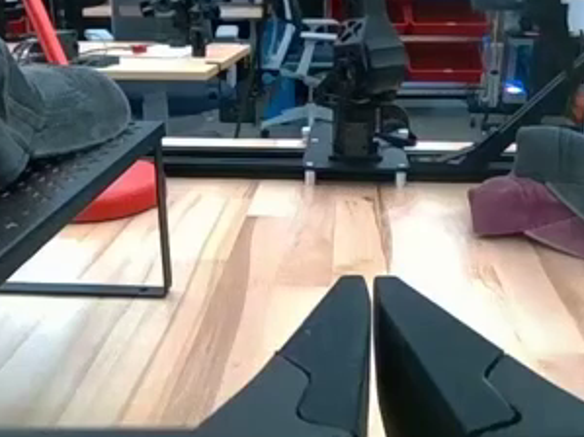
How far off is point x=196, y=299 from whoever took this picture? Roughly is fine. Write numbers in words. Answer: Four hundred ninety-nine millimetres.
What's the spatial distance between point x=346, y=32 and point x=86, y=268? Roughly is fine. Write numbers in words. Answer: Three hundred ninety-one millimetres.
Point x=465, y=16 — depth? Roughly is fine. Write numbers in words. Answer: Four thousand six hundred twenty-nine millimetres.
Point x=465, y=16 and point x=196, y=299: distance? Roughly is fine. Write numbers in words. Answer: Four thousand six hundred twenty-eight millimetres.
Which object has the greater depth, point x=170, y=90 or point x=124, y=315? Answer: Point x=170, y=90.
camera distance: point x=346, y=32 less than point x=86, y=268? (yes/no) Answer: No.
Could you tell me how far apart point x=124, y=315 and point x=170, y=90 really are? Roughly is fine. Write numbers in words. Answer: Two thousand one hundred seventy millimetres.
